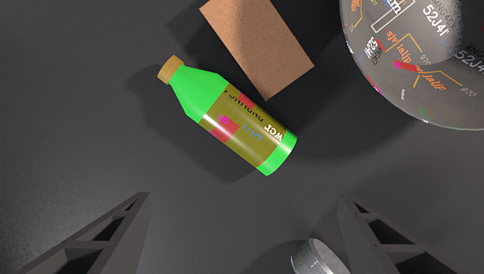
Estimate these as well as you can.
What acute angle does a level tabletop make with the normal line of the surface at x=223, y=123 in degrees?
77
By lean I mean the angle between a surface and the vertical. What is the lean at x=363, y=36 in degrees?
34
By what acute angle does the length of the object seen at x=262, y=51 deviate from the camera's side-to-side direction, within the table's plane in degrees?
54
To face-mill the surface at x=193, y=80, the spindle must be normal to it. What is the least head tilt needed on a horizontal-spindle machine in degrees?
54
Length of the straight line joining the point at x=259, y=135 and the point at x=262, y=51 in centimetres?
8.7
